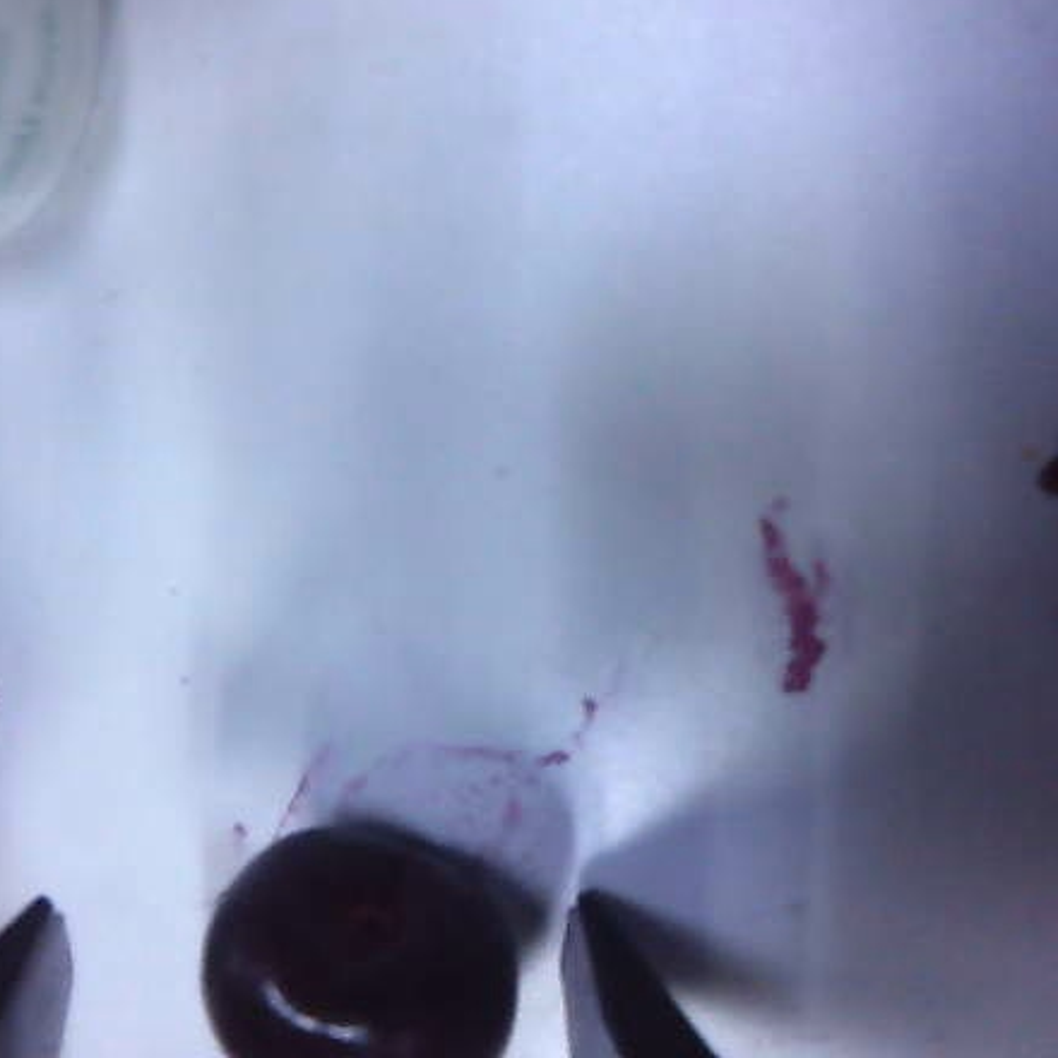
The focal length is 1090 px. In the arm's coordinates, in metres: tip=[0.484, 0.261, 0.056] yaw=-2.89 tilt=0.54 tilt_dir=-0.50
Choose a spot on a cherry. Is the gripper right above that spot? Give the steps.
Cherry: pixel (357, 953)
Spot straight below the gripper: (317, 903)
Offset right in the picture ≈ 0.004 m
Offset up in the picture ≈ -0.003 m
Picture right, in the arm's axes = (cos(yaw), sin(yaw)) = (cos(-2.89), sin(-2.89)) = (-0.969, -0.249)
Picture up, in the arm's axes = (-sin(yaw), cos(yaw)) = (0.249, -0.969)
Move = offset right · picture right + offset up · picture up = 0.004 · (-0.969, -0.249) + (-0.003) · (0.249, -0.969) = (-0.005, 0.002) m
New position = tip + move = (0.484, 0.261) + (-0.005, 0.002) = (0.479, 0.263) m
Length of the move = √((-0.005)² + 0.002²) = 0.005 m
Lined up (within 0.02 m)? 0.005 < 0.02, so yes
